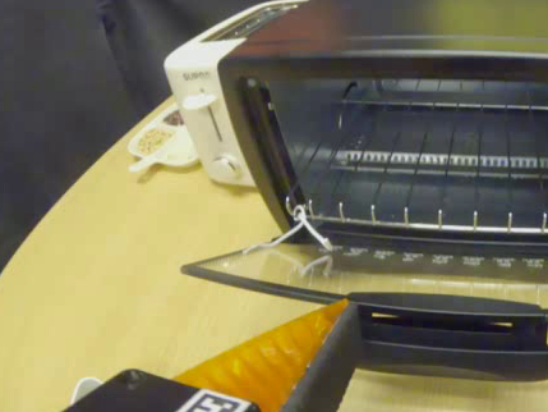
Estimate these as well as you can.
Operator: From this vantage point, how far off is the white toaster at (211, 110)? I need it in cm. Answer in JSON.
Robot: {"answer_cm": 35.4}
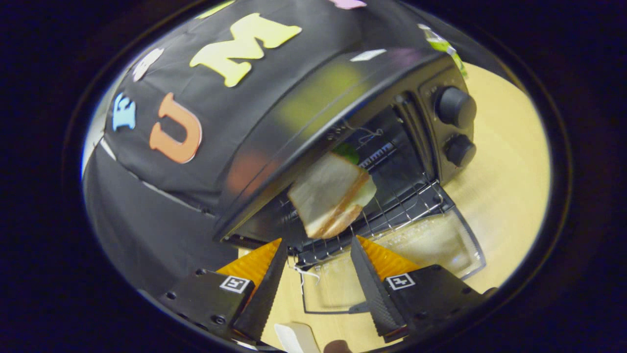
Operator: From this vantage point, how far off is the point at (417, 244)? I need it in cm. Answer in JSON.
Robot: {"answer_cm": 15.8}
